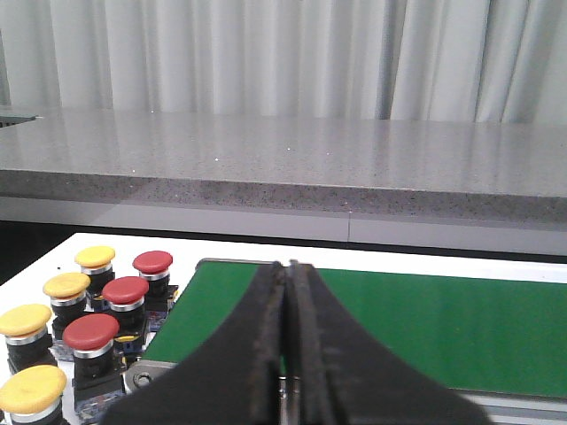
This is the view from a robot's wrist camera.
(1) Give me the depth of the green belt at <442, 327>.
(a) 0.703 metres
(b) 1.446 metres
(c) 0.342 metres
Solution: (c)
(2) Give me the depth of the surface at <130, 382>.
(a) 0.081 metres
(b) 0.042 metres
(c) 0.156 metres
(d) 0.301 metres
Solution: (d)
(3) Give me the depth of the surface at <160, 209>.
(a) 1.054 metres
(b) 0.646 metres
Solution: (b)
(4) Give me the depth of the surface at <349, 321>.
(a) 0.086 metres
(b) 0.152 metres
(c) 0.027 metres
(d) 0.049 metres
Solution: (a)
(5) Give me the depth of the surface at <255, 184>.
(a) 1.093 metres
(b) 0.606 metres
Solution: (b)
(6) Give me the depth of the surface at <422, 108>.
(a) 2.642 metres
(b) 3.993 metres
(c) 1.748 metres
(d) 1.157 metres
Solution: (d)
